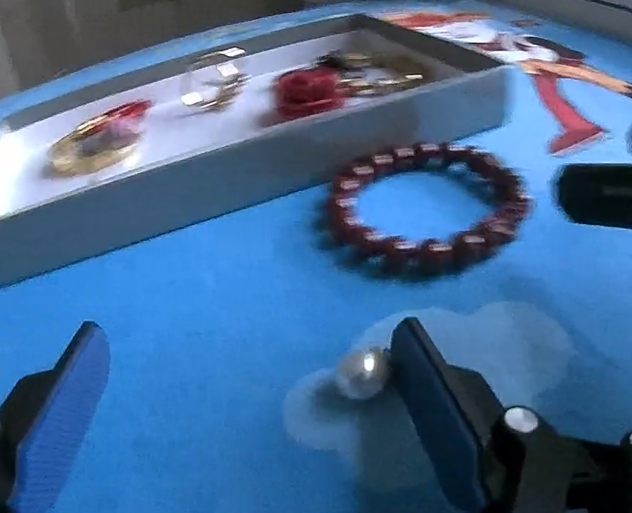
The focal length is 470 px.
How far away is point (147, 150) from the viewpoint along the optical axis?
0.255m

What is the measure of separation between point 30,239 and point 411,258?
0.485ft

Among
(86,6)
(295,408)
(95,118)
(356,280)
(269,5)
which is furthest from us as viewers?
(269,5)

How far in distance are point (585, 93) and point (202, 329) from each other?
0.891 feet

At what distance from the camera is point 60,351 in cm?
14.4

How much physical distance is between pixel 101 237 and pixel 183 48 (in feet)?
1.175

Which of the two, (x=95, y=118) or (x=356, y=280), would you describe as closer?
(x=356, y=280)

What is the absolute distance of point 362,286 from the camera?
0.510 ft

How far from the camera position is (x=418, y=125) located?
0.207 m

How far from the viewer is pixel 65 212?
0.540 ft

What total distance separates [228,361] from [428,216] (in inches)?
3.72

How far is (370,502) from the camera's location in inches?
3.90

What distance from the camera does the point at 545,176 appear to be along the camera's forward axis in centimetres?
19.0

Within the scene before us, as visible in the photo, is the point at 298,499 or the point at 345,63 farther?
the point at 345,63

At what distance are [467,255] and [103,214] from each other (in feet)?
0.453

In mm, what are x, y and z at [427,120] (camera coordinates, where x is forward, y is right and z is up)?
(208, 53, 62)

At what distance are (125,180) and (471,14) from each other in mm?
435

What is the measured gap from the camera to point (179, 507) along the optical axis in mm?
101

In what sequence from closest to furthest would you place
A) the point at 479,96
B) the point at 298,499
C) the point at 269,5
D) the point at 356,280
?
the point at 298,499 → the point at 356,280 → the point at 479,96 → the point at 269,5

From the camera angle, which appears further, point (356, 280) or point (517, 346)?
point (356, 280)

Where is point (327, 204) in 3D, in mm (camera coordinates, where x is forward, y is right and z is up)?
(180, 5, 20)

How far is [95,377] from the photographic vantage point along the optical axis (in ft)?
0.330

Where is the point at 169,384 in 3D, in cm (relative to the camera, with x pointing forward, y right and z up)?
(13.1, -4.3, -3.9)
